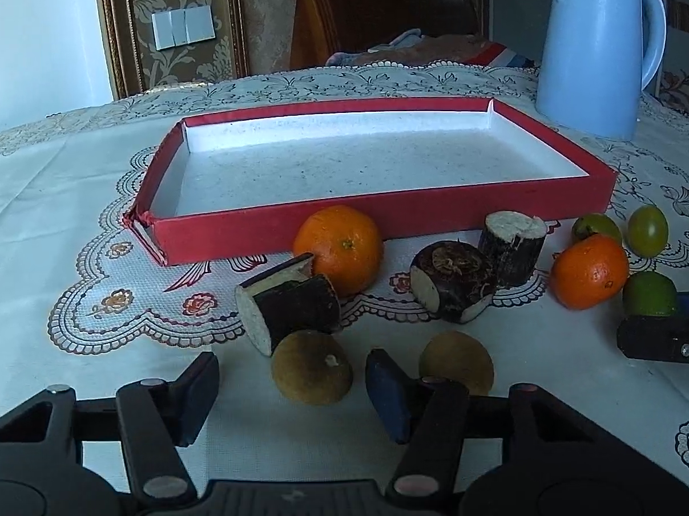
Suppose a laser rangefinder on the camera measures both. Which reflection returns sooner, the pale blue kettle or the green tomato at (647, 228)? Answer: the green tomato
In the camera image, which way should you not move to go from the green tomato at (647, 228) toward the small round brown fruit at (311, 369), left or right? Answer: right
If the small round brown fruit at (311, 369) were pulled directly toward the green tomato at (647, 228), would it move to the left or right in the image? Answer: right
If each half of the frame held a separate inventory, which half's inventory, right or left, would contain the pale blue kettle? Answer: right
If both were the same real size, which would look bigger in the photo: the green tomato at (647, 228) or the pale blue kettle? Answer: the green tomato
